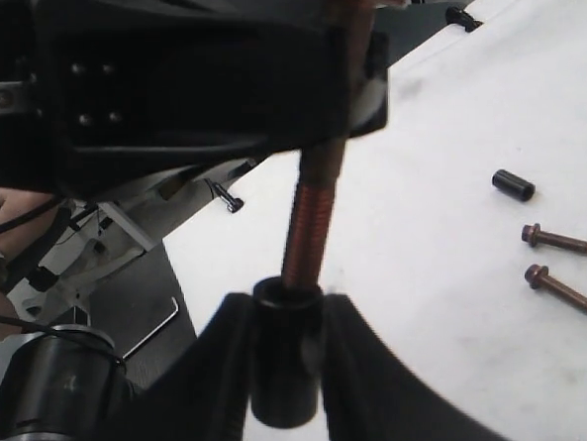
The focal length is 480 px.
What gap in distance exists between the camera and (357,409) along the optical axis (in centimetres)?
7.6

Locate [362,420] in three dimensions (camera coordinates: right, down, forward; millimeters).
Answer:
(10, 29, 72)

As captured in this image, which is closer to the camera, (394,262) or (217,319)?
(217,319)

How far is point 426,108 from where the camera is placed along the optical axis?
59.0 centimetres

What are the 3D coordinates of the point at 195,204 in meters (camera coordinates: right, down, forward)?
(-0.457, -0.074, 2.255)

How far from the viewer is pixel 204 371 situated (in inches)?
3.24

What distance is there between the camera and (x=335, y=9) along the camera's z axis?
3.41 inches

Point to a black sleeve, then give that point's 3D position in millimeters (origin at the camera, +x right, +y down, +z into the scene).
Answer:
(287,359), at (-1, 30, 108)

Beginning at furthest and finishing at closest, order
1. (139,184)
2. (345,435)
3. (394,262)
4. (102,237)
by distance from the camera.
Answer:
(102,237), (394,262), (139,184), (345,435)

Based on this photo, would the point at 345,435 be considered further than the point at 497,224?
No

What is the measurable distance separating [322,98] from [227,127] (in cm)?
2.4

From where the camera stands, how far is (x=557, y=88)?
1.656 ft

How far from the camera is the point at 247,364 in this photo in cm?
10.6

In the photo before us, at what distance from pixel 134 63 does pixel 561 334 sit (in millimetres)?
348

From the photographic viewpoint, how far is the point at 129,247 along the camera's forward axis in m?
2.281

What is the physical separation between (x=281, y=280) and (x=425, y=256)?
0.358 m

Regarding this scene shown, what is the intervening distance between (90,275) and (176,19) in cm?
233.1

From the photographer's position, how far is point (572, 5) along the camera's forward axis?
0.563 m
